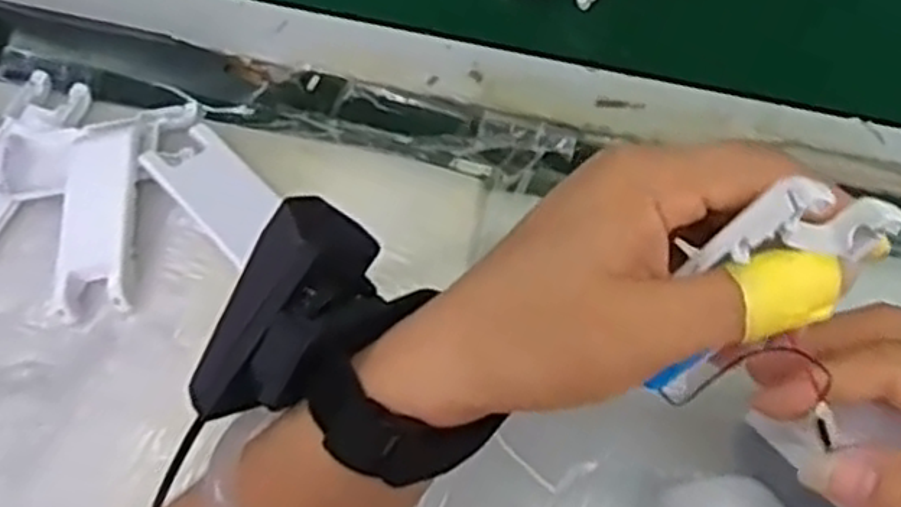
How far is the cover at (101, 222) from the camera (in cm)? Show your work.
Edges: (90, 128), (77, 319)
Actual size ≈ 10.0 cm
Apparent size = sqrt((90 - 77)^2 + (319 - 128)^2) = 191 px
Focal length ≈ 900 px
Distance from the camera = focal length * actual size / apparent size = 900 * 10.0 / 191 = 47.1 cm
